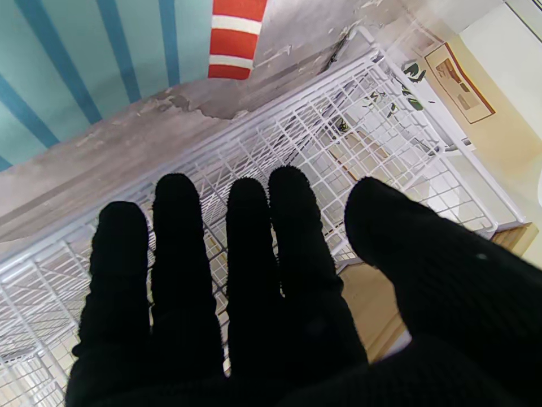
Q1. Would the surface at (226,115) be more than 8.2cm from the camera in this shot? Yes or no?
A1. Yes.

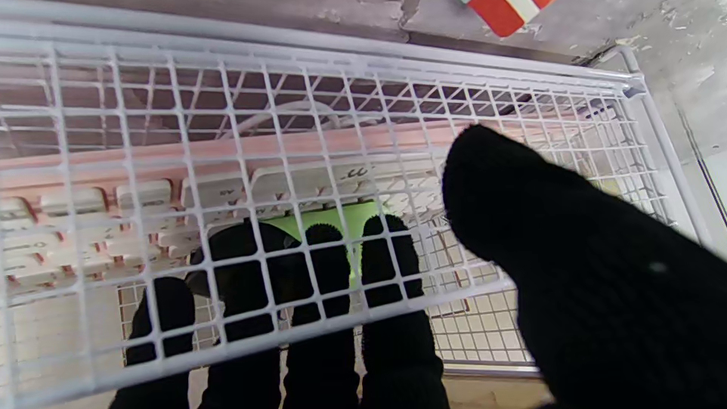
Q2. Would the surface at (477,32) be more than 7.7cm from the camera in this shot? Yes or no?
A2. Yes.

